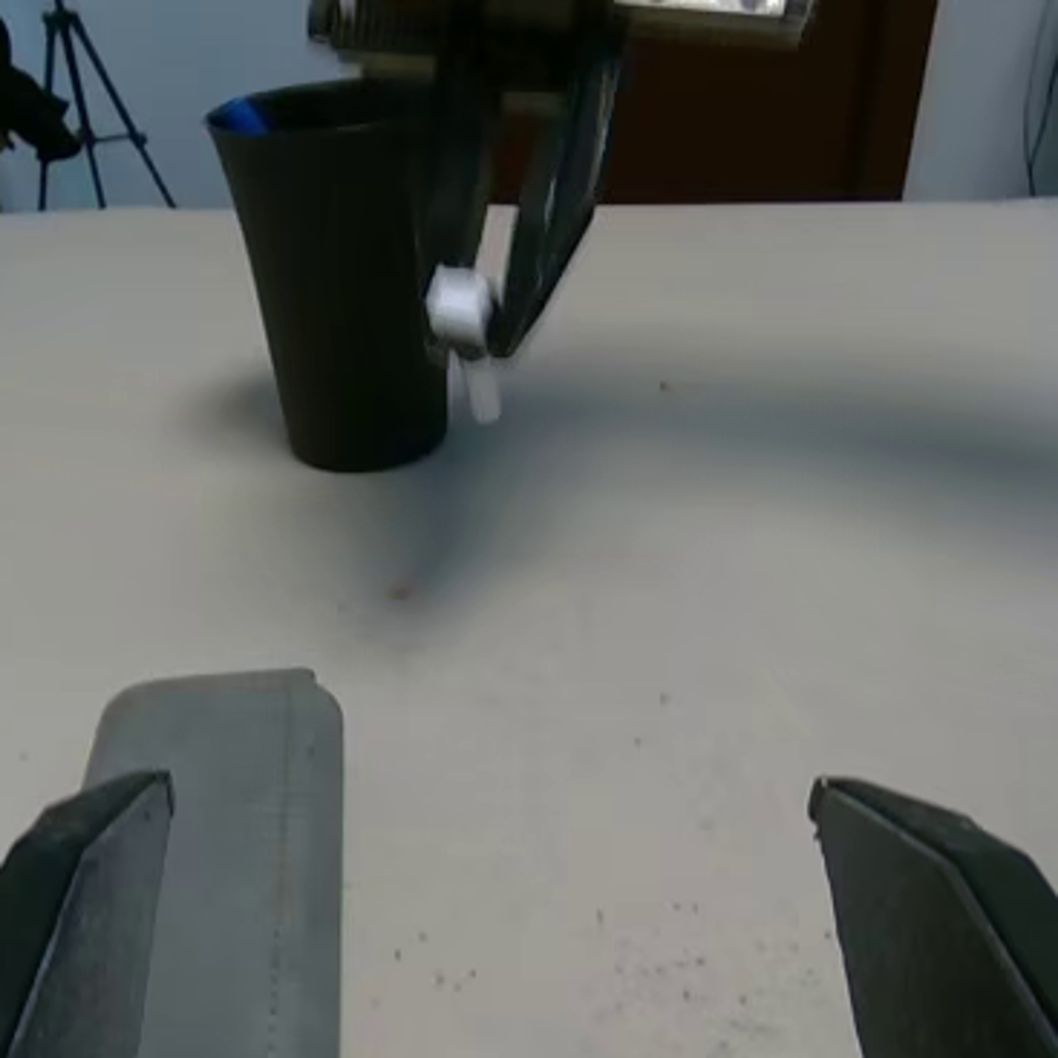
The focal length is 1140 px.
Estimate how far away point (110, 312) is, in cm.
57.6
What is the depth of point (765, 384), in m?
0.429
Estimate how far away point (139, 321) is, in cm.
56.4
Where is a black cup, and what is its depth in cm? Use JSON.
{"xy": [321, 157], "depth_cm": 33.2}
